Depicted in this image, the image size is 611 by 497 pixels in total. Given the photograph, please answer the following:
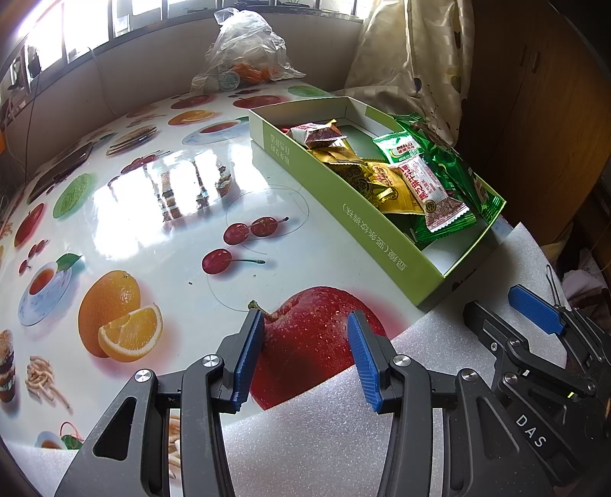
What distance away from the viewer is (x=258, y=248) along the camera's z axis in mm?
154

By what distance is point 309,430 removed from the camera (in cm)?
8.8

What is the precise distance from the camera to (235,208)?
0.571 feet

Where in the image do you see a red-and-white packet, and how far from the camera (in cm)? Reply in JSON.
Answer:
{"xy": [435, 190], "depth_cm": 14.4}

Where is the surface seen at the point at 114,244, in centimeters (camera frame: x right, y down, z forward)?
(-15.6, -1.0, 14.7)

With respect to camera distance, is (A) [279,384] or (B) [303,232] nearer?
(A) [279,384]

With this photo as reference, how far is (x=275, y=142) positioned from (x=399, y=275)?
15.4 cm

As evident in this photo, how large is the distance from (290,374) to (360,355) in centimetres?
4.1

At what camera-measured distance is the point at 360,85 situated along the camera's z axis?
562 millimetres

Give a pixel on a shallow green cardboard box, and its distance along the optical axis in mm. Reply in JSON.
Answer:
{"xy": [328, 190], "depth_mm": 163}

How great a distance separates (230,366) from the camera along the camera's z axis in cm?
7.4

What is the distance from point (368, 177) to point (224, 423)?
0.182m

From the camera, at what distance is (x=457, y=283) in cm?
14.5

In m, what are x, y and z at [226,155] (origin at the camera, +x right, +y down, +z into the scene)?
(-0.081, -0.106, 0.220)

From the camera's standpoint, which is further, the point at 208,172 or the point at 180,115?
the point at 180,115

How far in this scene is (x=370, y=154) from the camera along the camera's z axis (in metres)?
0.231

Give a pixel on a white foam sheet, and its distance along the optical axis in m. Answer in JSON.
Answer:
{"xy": [343, 420], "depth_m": 0.091}

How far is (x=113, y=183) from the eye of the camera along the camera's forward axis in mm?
194

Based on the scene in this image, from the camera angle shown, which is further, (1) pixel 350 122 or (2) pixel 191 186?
(1) pixel 350 122

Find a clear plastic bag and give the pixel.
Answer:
[248, 50]

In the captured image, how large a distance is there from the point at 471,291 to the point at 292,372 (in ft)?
0.444
